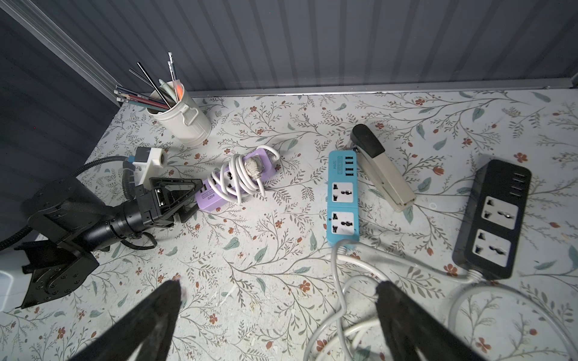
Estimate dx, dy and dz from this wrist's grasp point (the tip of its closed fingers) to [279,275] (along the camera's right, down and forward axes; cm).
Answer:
(-0.2, 10.4, 24.6)

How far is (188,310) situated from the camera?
354 millimetres

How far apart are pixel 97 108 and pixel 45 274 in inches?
23.67

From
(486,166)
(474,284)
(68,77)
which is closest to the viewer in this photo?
(474,284)

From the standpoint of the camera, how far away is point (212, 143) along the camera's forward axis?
505 millimetres

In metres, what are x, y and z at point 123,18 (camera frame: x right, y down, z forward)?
(-0.374, -0.354, 0.484)

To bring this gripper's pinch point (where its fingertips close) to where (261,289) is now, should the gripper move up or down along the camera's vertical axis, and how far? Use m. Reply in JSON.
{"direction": "down", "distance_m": 0.125}

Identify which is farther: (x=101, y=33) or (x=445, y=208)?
(x=101, y=33)

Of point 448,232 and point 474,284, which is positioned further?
point 448,232

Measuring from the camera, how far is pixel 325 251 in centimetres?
33.9

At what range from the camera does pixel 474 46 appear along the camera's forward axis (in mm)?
366

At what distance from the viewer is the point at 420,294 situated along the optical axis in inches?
11.23

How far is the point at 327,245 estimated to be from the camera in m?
0.342

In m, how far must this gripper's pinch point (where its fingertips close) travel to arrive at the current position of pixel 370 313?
0.269

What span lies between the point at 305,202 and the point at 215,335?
254 mm

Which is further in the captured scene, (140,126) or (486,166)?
(140,126)

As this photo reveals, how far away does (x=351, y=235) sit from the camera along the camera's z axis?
311 mm

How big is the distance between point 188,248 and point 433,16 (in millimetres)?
592

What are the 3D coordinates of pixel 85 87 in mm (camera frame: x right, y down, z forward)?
(-621, -265, 645)

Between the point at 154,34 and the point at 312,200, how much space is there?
54.1 centimetres

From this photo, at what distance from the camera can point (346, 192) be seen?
13.49 inches

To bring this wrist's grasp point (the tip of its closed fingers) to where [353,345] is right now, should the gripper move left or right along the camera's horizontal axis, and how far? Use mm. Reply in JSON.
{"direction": "right", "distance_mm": 100}

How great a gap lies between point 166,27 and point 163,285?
23.00 inches

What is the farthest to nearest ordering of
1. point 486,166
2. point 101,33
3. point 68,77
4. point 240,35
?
point 68,77 → point 101,33 → point 240,35 → point 486,166

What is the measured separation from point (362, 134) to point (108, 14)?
642mm

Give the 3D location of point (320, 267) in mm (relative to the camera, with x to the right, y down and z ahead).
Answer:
(66, 138, 331)

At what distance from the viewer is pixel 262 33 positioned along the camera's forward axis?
43.7 centimetres
